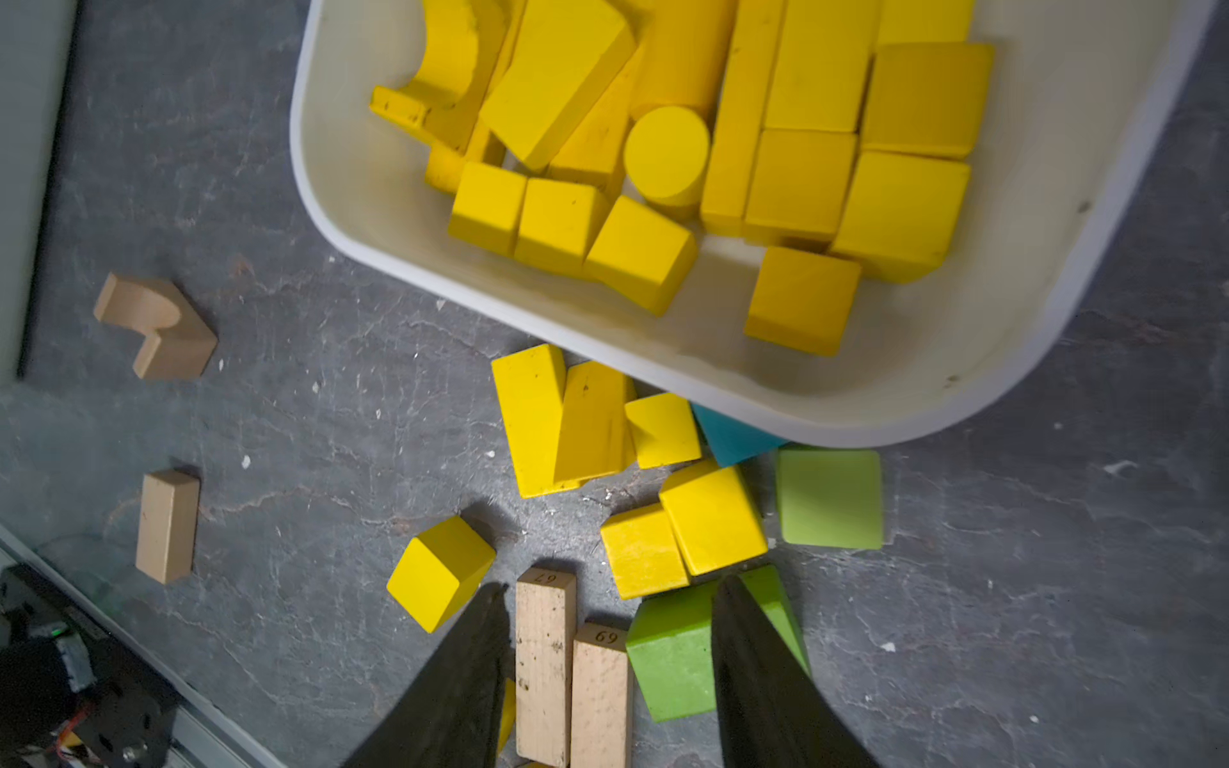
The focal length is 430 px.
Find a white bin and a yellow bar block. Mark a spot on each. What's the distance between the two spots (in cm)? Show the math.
White bin: pixel (945, 340), depth: about 12.4 cm
Yellow bar block: pixel (829, 30), depth: about 14.1 cm
Offset across the image: about 9.9 cm
Depth offset = 14.1 - 12.4 = 1.7 cm
Distance = sqrt(offset across the image^2 + depth offset^2) = sqrt(9.9^2 + 1.7^2) = 10.0 cm
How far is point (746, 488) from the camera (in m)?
0.160
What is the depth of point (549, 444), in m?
0.189
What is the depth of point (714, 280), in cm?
17.7
